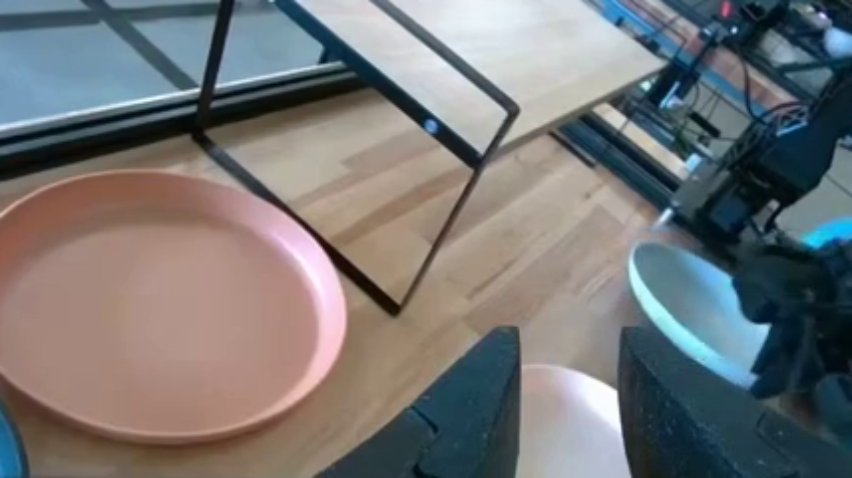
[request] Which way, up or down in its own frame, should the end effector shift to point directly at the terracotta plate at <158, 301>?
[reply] Down.
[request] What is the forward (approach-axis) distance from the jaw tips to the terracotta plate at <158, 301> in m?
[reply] 0.232 metres.
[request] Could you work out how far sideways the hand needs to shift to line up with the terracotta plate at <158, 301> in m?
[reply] Left by 0.214 metres.
